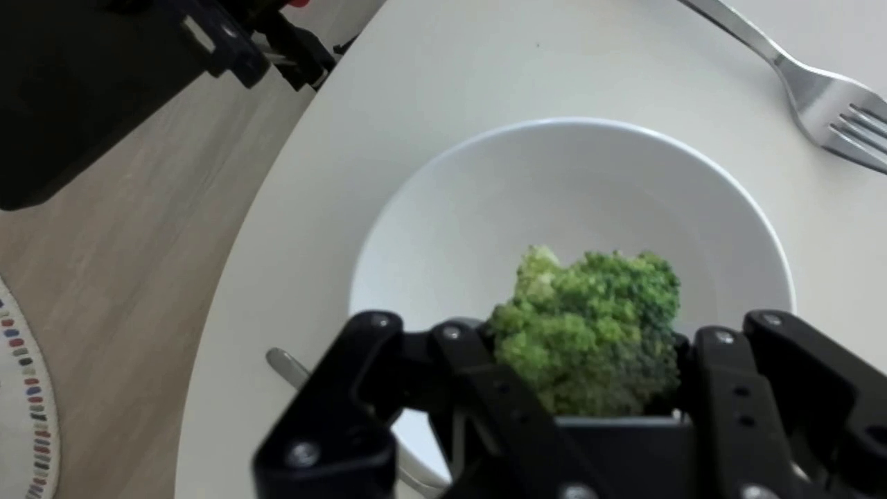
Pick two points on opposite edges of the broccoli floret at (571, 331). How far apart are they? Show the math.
Real size: about 4.5 cm
Opposite edges: (489, 328), (672, 335)
Size in pixels = sqrt((672 - 489)^2 + (335 - 328)^2) = 183 px
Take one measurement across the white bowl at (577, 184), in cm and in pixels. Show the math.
Real size: about 15.7 cm
Opposite edges: (375, 222), (771, 228)
Size in pixels = sqrt((771 - 375)^2 + (228 - 222)^2) = 396 px
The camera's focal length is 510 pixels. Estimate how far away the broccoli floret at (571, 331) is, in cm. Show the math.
Distance = focal length * real size / size in pixels = 510 * 4.5 / 183 = 12.5 cm
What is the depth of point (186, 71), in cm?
26.9
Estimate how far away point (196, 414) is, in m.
0.323
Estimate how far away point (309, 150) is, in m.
0.267
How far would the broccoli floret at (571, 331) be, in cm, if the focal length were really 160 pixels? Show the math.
Distance = focal length * real size / size in pixels = 160 * 4.5 / 183 = 3.9 cm
